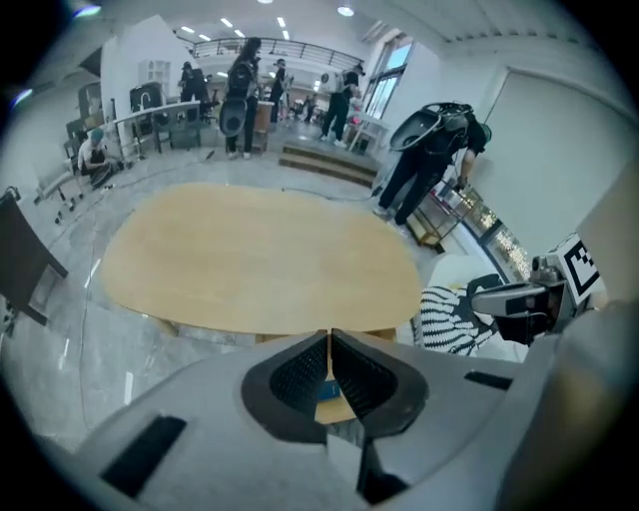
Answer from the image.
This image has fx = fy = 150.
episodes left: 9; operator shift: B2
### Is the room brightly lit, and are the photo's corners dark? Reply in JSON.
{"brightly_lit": true, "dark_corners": true}

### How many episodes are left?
There are 9 episodes left.

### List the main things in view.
Wooden table, gripper, people, chairs, steps, window

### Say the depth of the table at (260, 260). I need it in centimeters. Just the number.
33

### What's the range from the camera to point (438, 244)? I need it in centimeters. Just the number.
153

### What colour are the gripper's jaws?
The gripper's jaws are black.

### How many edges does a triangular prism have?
Nine edges

